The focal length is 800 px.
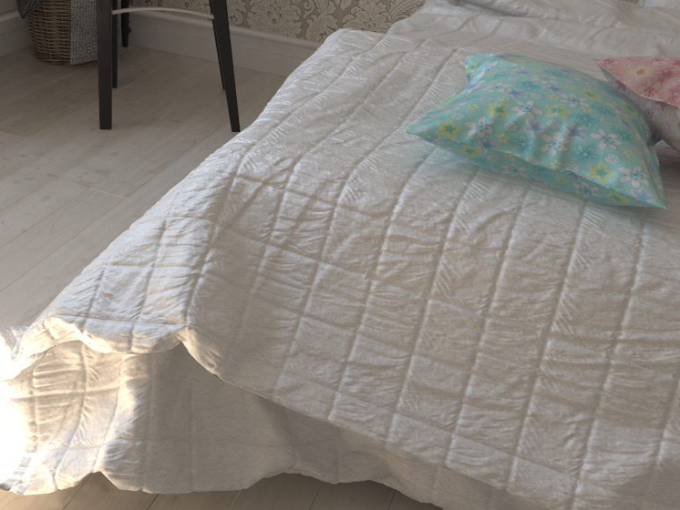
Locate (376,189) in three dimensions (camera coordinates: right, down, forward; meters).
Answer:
(0.05, -0.09, 1.16)

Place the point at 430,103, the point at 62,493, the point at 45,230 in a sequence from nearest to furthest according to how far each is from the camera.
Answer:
the point at 62,493 < the point at 430,103 < the point at 45,230

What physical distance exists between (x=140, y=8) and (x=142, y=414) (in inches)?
66.8

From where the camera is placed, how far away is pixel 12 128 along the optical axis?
2361 millimetres

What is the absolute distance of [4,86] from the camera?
2.64 meters

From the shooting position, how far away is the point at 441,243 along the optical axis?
3.67 feet

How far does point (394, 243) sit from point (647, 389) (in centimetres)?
37

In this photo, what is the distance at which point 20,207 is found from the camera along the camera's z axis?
1975 mm

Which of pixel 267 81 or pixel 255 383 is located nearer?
pixel 255 383

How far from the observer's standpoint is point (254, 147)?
1220 mm

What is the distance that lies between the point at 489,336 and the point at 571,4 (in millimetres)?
1346

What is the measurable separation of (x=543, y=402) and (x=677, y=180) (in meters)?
0.45

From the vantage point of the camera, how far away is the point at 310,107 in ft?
4.45

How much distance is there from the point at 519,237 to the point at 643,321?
0.60 feet

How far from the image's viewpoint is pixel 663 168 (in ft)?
4.39

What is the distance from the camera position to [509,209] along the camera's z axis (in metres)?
1.14

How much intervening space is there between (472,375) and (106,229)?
112 centimetres

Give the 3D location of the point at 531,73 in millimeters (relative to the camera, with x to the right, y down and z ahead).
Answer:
(299, -283, 1244)

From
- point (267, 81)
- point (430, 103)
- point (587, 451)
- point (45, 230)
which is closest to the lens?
point (587, 451)

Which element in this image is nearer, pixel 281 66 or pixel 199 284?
pixel 199 284

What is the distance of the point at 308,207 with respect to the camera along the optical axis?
3.81ft

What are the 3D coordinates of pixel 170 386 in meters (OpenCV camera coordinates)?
(-0.24, 0.18, 1.16)

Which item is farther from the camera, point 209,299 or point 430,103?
point 430,103
